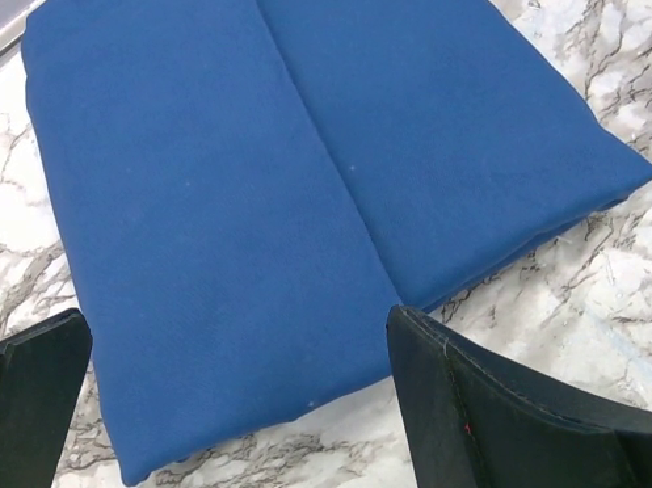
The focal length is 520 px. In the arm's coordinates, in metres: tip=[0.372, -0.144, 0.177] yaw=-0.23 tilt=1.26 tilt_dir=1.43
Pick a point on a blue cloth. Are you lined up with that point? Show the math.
Blue cloth: pixel (235, 291)
Going straight down, the gripper lands at: (296, 367)
Offset right in the picture ≈ -0.028 m
Offset up in the picture ≈ 0.037 m
Picture right, in the arm's axes = (cos(yaw), sin(yaw)) = (cos(-0.23), sin(-0.23)) = (0.974, -0.228)
Picture up, in the arm's axes = (-sin(yaw), cos(yaw)) = (0.228, 0.974)
Move = offset right * picture right + offset up * picture up = -0.028 * (0.974, -0.228) + 0.037 * (0.228, 0.974) = (-0.019, 0.042) m
New position = tip + move = (0.372, -0.144) + (-0.019, 0.042) = (0.353, -0.102) m
Distance to move = sqrt((-0.019)^2 + 0.042^2) = 0.046 m
Lined up (within 0.02 m)? 0.046 >= 0.02, so no
